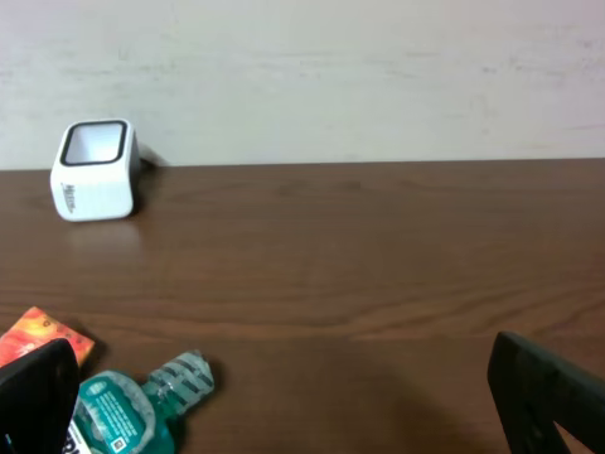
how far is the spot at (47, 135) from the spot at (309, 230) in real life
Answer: 414 mm.
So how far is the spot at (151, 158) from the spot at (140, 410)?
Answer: 436 mm.
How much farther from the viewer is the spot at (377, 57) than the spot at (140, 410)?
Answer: 304 mm.
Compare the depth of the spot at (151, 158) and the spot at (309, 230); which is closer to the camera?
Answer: The spot at (309, 230).
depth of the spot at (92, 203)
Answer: 445 mm.
